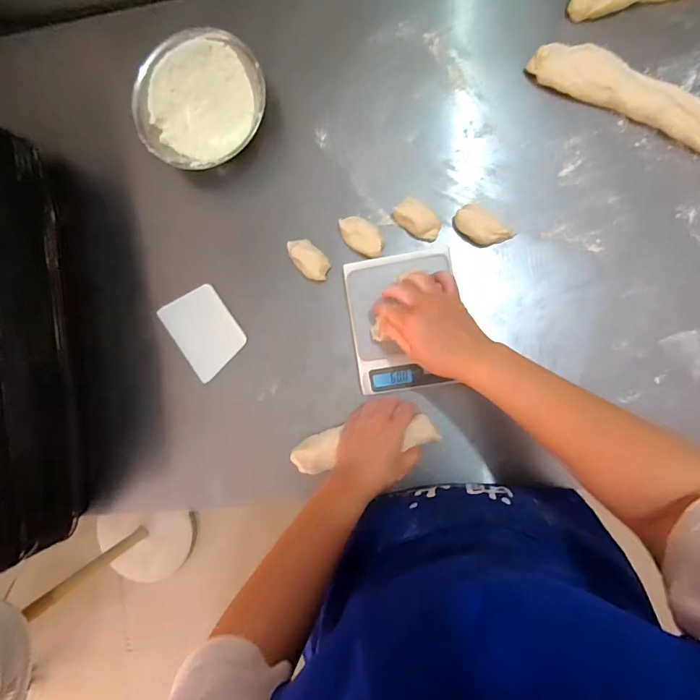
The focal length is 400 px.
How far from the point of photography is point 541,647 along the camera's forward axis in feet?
0.652

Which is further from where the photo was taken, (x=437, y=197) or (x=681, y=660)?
(x=437, y=197)

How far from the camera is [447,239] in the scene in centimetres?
58.7

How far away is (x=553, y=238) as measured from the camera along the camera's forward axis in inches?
21.96

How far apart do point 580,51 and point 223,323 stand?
23.47 inches

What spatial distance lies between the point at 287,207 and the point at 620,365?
1.687ft

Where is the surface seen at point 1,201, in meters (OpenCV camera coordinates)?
(-0.456, -0.194, 0.528)

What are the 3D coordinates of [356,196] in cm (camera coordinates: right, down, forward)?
(0.9, -22.4, 58.9)

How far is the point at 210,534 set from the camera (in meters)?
1.469

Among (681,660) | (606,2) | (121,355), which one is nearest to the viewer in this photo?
(681,660)

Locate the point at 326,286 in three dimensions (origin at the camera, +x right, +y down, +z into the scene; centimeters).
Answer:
(-3.4, -9.2, 58.8)

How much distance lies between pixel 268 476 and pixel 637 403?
126.5 cm

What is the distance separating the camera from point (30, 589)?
4.076 ft

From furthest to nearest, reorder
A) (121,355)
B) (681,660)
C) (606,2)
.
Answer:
1. (121,355)
2. (606,2)
3. (681,660)

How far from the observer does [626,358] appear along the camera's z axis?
545 mm

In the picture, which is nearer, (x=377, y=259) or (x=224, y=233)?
(x=377, y=259)

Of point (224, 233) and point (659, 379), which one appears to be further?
point (224, 233)

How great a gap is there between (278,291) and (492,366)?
0.324m

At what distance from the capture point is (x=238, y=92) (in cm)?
59.1

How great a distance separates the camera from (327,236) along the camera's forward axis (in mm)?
592

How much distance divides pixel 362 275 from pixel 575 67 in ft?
1.266

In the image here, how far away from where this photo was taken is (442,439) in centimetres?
57.4

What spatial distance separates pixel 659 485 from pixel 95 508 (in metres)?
0.742
